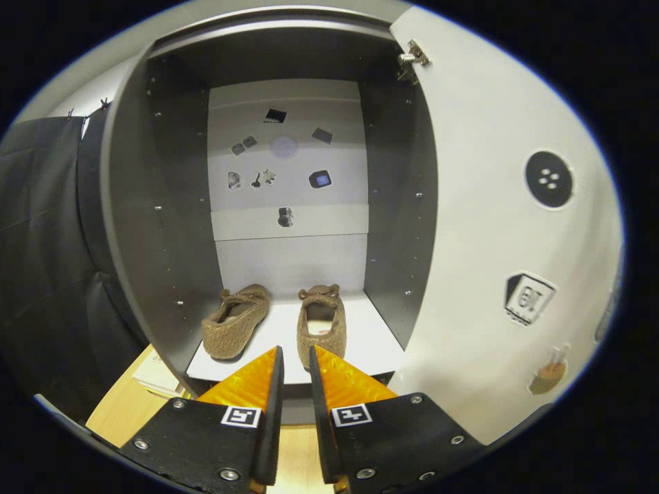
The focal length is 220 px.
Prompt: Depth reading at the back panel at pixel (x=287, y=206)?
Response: 453 mm

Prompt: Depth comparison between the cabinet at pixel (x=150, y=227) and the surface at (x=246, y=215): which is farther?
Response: the surface at (x=246, y=215)

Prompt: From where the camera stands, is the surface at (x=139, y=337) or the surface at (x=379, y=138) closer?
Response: the surface at (x=379, y=138)

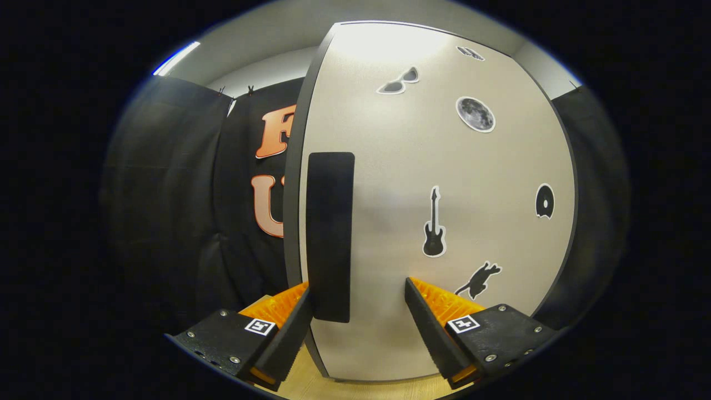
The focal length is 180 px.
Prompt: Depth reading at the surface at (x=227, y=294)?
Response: 682 mm

